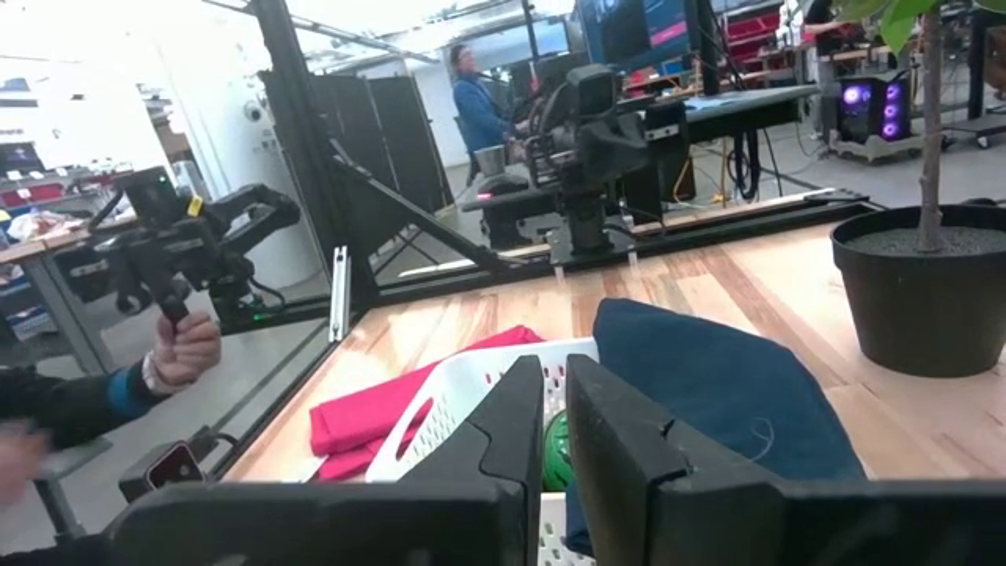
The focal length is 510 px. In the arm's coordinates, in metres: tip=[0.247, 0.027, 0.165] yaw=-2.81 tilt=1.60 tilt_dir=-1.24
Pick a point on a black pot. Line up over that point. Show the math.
Black pot: pixel (928, 299)
Spot straight below the gripper: below the picture
Offset right in the picture: about 0.259 m
Offset up in the picture: about 0.223 m
Picture right, in the arm's axes = (cos(yaw), sin(yaw)) = (cos(-2.81), sin(-2.81)) = (-0.946, -0.326)
Picture up, in the arm's axes = (-sin(yaw), cos(yaw)) = (0.326, -0.946)
Move = offset right * picture right + offset up * picture up = 0.259 * (-0.946, -0.326) + 0.223 * (0.326, -0.946) = (-0.172, -0.295) m
Goal = tip + move = (0.247, 0.027) + (-0.172, -0.295) = (0.075, -0.268) m
Length of the move = sqrt((-0.172)^2 + (-0.295)^2) = 0.341 m
Lined up before moving (within 0.02 m)? 0.341 >= 0.02, so no
